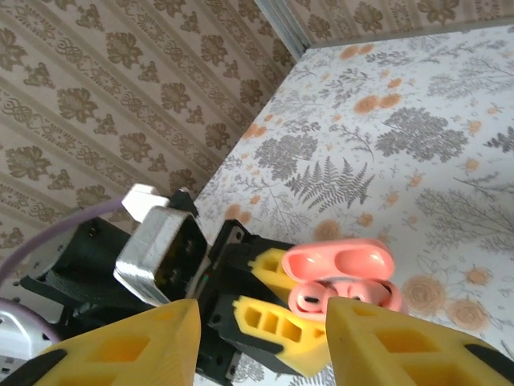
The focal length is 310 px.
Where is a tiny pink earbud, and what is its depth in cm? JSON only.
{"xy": [368, 291], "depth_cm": 14.7}
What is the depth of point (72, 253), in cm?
20.7
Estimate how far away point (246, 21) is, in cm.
73.8
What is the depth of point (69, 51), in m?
0.569
